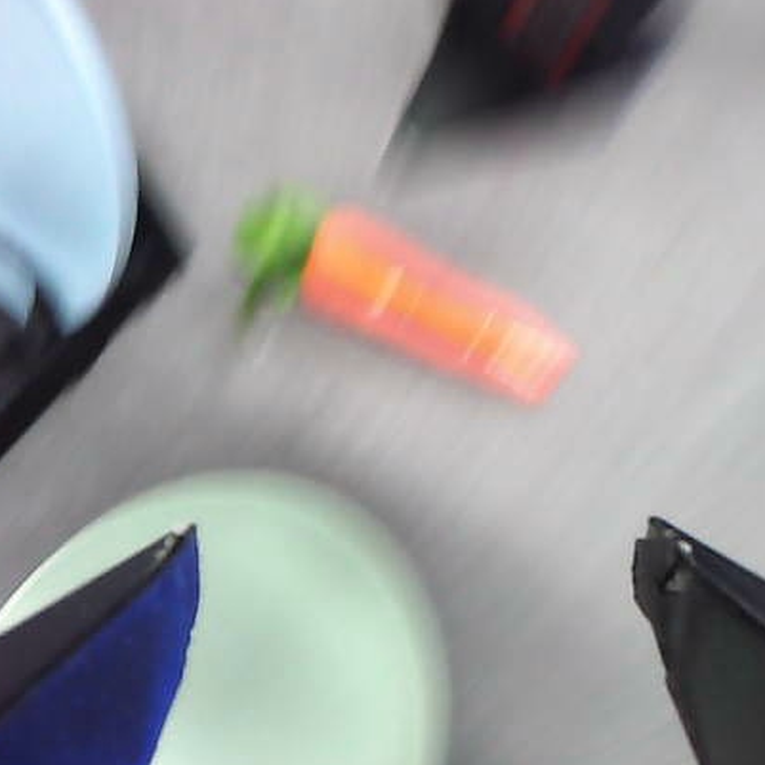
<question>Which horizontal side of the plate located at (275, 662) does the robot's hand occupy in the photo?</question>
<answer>right</answer>
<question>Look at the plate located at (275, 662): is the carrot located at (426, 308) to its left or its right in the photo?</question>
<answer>right</answer>
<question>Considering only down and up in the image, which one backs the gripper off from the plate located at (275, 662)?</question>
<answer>up</answer>
